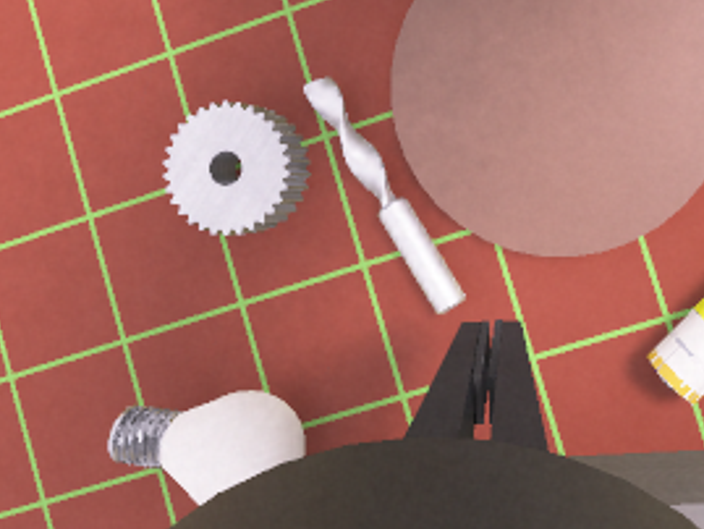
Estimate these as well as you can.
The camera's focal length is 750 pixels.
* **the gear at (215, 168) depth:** 24.5 cm
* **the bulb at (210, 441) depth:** 22.9 cm
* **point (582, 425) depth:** 22.2 cm
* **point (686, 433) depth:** 21.1 cm
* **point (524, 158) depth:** 21.7 cm
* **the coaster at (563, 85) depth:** 21.0 cm
